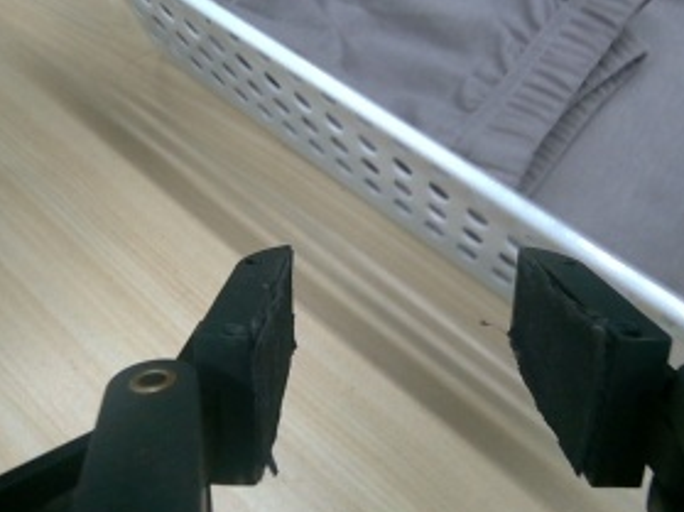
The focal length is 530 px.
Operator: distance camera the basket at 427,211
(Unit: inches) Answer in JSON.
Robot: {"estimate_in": 7.3}
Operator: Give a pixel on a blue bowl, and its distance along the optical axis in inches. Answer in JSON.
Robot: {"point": null, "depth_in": null}
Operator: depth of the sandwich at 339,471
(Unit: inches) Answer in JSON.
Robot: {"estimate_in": null}
